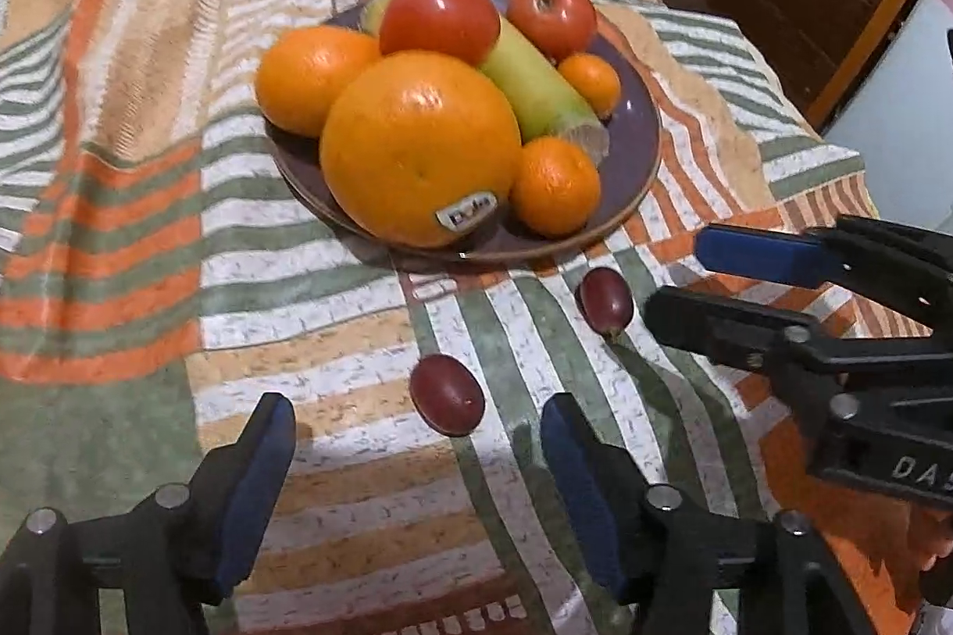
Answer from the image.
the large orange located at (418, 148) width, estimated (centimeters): 6
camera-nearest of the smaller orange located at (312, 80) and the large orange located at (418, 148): large orange
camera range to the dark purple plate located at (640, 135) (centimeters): 21
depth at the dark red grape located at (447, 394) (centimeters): 14
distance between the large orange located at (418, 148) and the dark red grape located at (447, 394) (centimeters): 7
